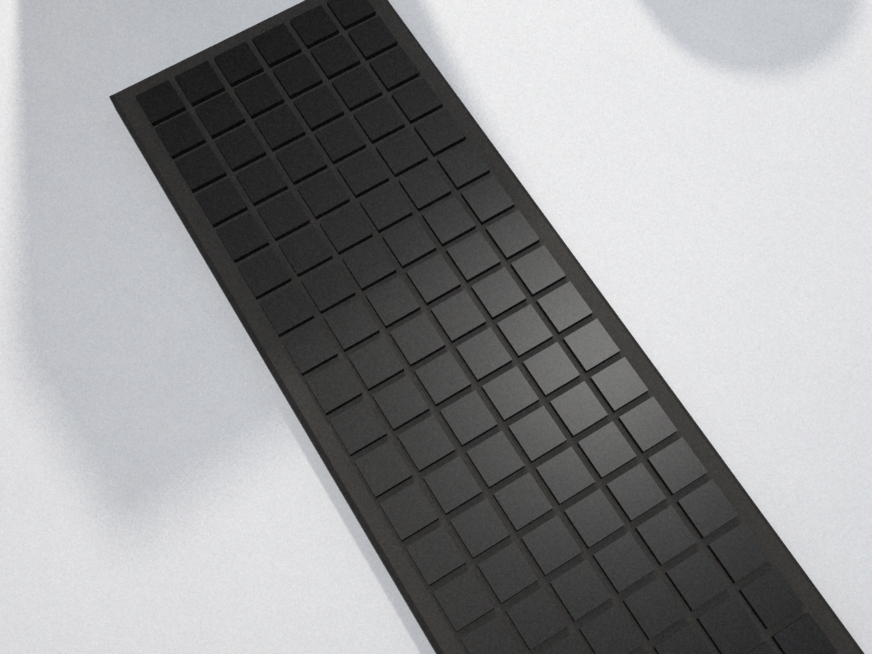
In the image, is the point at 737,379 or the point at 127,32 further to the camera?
the point at 127,32

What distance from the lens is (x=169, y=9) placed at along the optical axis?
508 mm

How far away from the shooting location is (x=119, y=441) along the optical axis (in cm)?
43.1

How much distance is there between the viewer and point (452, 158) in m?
0.459

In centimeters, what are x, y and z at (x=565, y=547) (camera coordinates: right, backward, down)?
(4.7, -39.8, 8.1)

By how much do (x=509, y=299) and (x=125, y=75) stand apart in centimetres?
20.8

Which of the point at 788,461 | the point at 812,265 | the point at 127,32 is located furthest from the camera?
the point at 127,32

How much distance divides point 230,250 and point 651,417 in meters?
0.180

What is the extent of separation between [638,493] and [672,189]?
141mm

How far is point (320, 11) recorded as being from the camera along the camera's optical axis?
48.7 cm

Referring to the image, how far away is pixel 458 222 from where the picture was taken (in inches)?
17.62

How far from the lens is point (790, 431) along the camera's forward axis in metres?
0.432

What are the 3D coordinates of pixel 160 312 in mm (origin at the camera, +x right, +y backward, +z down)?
(-114, -452, -6)

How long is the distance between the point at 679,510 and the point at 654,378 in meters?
0.052

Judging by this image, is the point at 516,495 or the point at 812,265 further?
the point at 812,265

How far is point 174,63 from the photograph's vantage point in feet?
1.631

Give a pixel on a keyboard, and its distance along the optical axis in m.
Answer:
(458, 356), 0.429 m

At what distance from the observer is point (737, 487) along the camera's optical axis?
0.409 m
